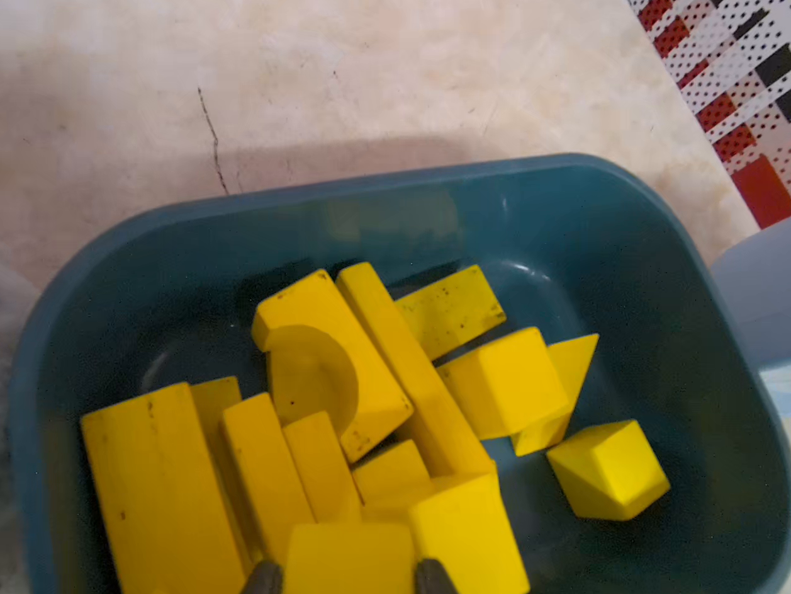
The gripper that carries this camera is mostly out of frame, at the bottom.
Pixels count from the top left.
Next target the yellow cube at (504, 382): what gripper-frame move gets the fingertips there?
Answer:
5.4 cm to the right, 1.2 cm up and 6.0 cm forward.
on the wrist cam picture how far up or down is the yellow brick at (307, 322) from where the fingers aim
Answer:
2.9 cm up.
How far does the arm still need to advance before the fingertips are even with the yellow block at (605, 463)?
Answer:
About 7.6 cm.
Sideways distance, fingertips to the yellow brick at (307, 322)?
Answer:
1.3 cm to the left.
How far does the hand have to reach forward to get level with the yellow brick at (307, 322)?
Answer:
About 7.0 cm.
how far sideways is the yellow block at (605, 463) from the tool tip
Answer:
11.0 cm to the right.
